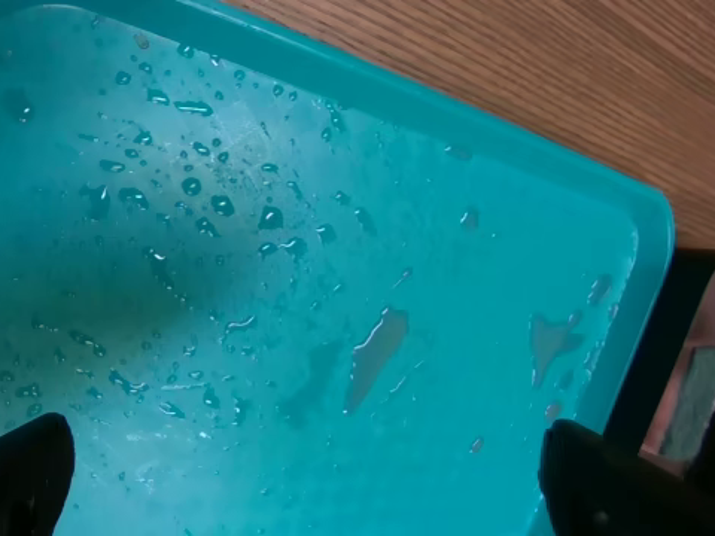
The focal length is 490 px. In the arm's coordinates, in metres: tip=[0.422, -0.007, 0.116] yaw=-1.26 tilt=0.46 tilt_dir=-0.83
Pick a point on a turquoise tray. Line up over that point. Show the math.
Turquoise tray: pixel (224, 250)
Spot straight below the gripper: (185, 278)
Gap right in the image ≈ 0.017 m
Gap up in the image ≈ 0.011 m
Image right, in the arm's axes = (cos(yaw), sin(yaw)) = (cos(-1.26), sin(-1.26)) = (0.306, -0.952)
Image up, in the arm's axes = (-sin(yaw), cos(yaw)) = (0.952, 0.306)
Move = gap right · image right + gap up · image up = 0.017 · (0.306, -0.952) + 0.011 · (0.952, 0.306) = (0.016, -0.013) m
Target = tip + move = (0.422, -0.007) + (0.016, -0.013) = (0.438, -0.020) m
Distance to move = √(0.016² + (-0.013)²) = 0.021 m
Lined up to begin with (within 0.02 m)? 0.021 ≥ 0.02, so no
